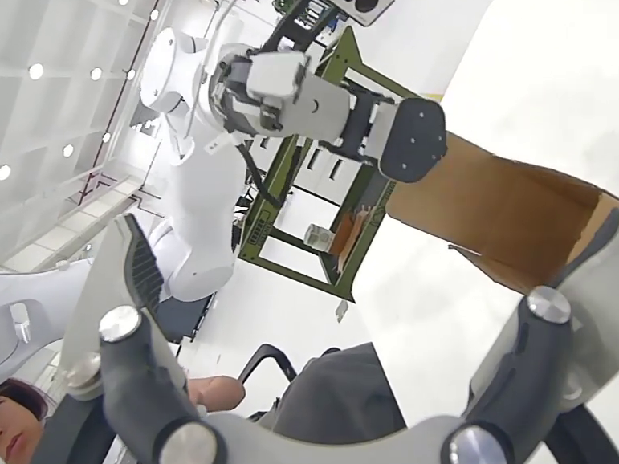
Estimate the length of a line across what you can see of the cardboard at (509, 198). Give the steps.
Physical span ≈ 9.0 cm
Edges: (473, 262), (529, 164)
Span in the image = sqrt((529 - 473)^2 + (262 - 164)^2) = 113 px
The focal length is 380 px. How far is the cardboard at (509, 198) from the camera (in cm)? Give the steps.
Depth = focal length * physical span / span in the image = 380 * 9.0 / 113 = 30.3 cm
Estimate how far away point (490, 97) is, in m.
0.546
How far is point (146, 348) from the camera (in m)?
0.072
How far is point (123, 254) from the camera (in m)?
0.097
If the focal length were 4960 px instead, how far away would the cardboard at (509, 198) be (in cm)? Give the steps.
Depth = focal length * physical span / span in the image = 4960 * 9.0 / 113 = 395.0 cm
